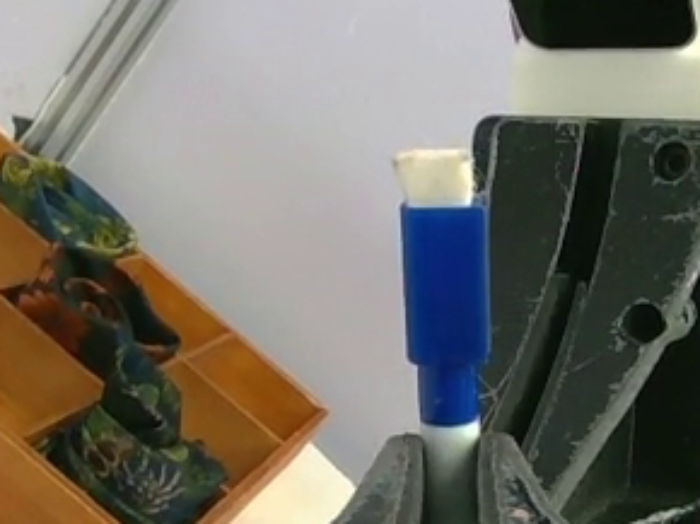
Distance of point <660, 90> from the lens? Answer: around 194 mm
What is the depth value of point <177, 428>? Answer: around 489 mm
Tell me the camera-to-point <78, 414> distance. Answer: around 475 mm
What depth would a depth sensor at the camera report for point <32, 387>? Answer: around 522 mm
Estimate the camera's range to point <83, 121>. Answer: around 886 mm
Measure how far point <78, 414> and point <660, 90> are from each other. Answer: around 360 mm
